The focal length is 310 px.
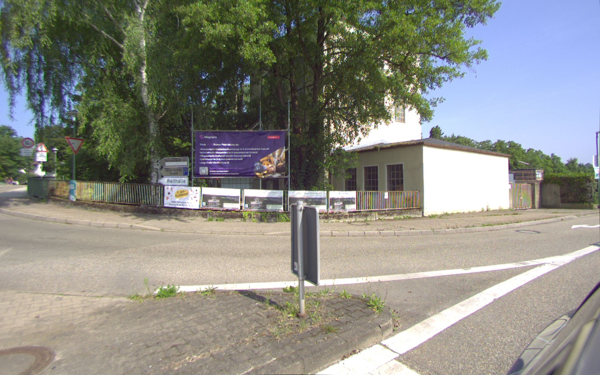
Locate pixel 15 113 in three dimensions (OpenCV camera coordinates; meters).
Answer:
(-12.18, -2.95, 13.49)

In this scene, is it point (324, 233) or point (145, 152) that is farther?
point (145, 152)

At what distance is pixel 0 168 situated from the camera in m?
72.4

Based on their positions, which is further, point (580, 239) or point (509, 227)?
point (509, 227)

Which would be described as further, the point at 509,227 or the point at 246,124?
the point at 246,124

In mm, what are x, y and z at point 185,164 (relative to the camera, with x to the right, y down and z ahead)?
(-4141, -698, 11632)

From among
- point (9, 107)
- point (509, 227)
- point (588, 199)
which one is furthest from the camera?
point (588, 199)

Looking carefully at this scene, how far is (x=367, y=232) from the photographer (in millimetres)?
9302

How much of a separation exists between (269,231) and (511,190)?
18.9 meters

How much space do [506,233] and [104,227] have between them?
12684mm

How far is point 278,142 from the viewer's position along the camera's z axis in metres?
11.6

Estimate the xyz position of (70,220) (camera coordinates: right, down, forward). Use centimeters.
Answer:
(-722, 112, 992)

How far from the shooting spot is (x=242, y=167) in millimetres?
11618

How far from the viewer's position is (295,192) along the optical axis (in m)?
11.2

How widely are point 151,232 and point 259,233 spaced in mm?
3031

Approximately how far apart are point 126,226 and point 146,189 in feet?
8.32

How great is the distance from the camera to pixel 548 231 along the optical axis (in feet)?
35.1

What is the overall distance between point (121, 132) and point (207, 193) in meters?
5.18

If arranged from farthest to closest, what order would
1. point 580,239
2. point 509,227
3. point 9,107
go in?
1. point 9,107
2. point 509,227
3. point 580,239

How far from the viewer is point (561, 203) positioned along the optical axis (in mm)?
23655

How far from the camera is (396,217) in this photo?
43.7 feet

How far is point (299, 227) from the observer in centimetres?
955

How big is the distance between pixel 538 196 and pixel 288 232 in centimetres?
2404
